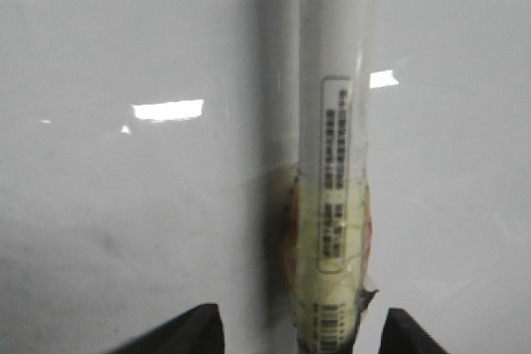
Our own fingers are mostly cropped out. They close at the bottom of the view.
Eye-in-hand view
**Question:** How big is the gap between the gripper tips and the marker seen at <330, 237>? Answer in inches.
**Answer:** Distance is 1.4 inches.

